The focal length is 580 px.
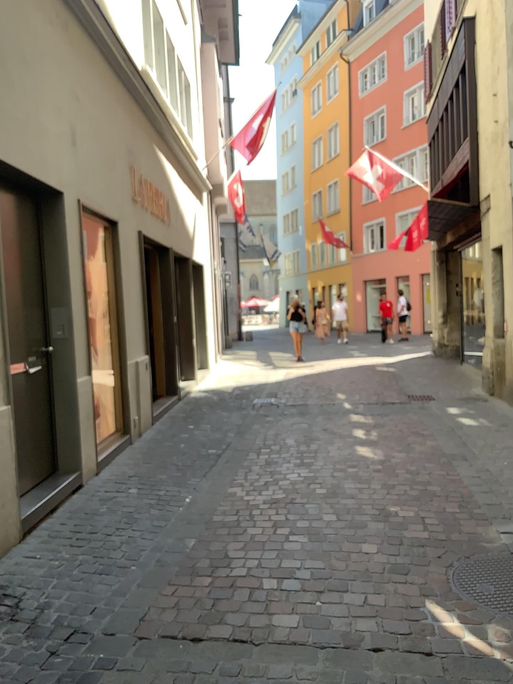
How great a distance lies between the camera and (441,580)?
2.89 metres

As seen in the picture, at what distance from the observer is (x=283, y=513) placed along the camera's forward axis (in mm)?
3859

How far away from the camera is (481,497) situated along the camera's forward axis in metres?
4.09

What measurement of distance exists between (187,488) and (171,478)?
0.34 metres

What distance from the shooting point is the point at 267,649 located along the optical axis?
2.35 m

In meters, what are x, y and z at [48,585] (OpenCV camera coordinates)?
(-1.08, 1.26, 2.97)

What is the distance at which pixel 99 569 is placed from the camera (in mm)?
3150

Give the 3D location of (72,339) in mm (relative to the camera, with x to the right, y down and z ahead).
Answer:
(-1460, -5, 4555)

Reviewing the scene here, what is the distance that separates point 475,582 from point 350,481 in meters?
1.68

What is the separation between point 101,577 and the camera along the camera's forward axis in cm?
306

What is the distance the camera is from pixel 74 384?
4.60 meters

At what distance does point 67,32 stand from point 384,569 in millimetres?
4651

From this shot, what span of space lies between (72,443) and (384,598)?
9.28 feet

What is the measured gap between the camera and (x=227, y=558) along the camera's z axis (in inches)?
126

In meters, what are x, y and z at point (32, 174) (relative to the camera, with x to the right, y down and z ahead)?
(-1.51, -1.11, 3.87)

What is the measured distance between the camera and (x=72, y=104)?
476cm

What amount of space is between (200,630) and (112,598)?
569 mm
